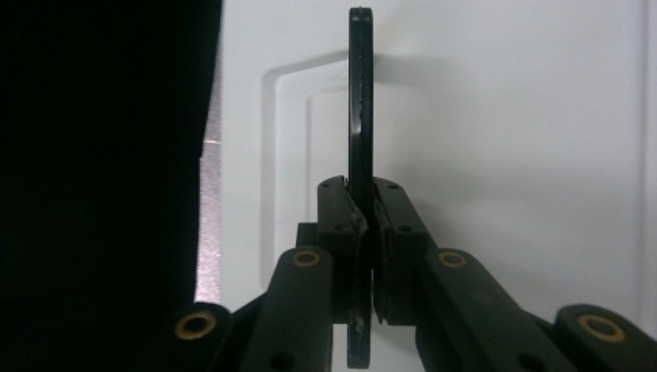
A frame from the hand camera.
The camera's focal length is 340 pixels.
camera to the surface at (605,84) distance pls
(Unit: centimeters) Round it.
Around 13 centimeters.
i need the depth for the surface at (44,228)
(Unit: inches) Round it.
It's about 31 inches away.
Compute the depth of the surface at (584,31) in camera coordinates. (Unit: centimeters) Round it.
I'd estimate 13 centimeters.
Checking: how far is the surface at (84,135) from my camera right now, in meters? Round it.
Estimated at 0.83 meters.
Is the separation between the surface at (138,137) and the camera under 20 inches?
Nope
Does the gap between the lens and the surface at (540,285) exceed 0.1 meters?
Yep
